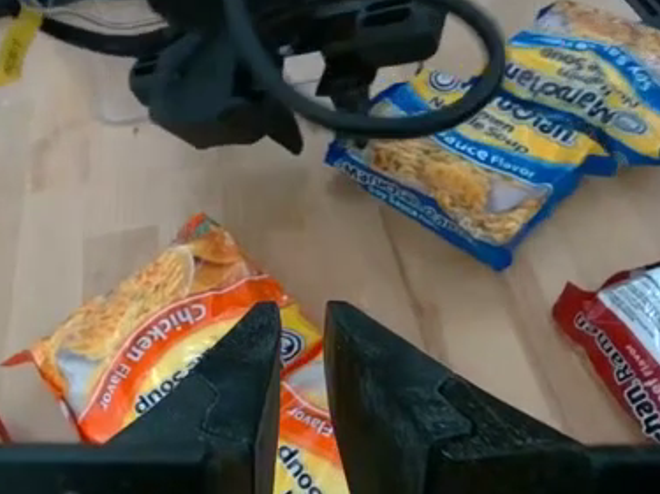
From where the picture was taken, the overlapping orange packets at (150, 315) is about 29 centimeters away.
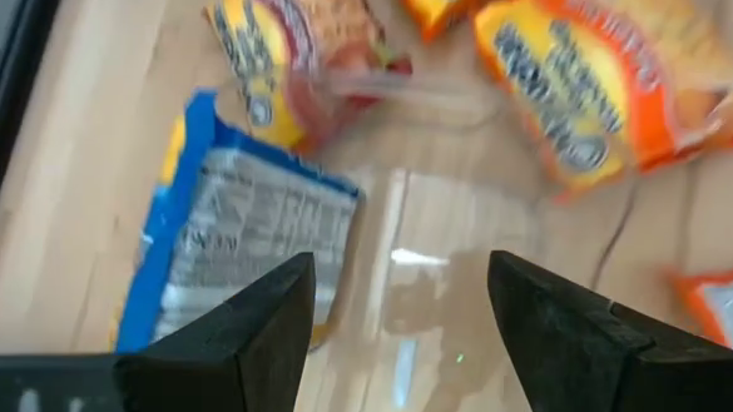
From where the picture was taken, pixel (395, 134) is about 26 centimeters away.
